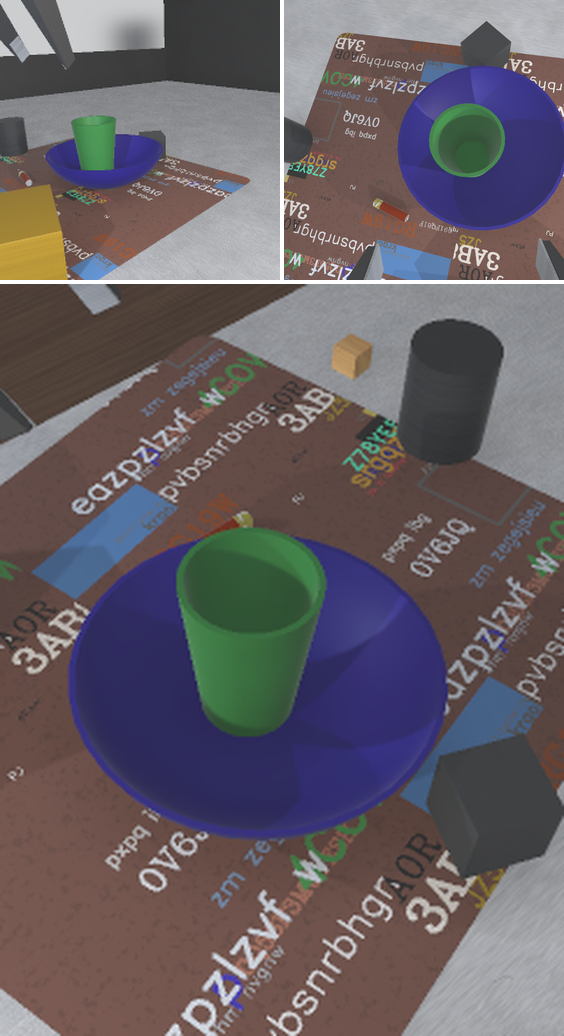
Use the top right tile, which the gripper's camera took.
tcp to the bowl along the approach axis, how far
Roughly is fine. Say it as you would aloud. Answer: one hundred seventy-seven millimetres
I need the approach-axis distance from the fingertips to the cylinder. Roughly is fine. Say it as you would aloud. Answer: one hundred ninety-four millimetres
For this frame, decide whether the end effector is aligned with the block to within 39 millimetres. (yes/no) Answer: no
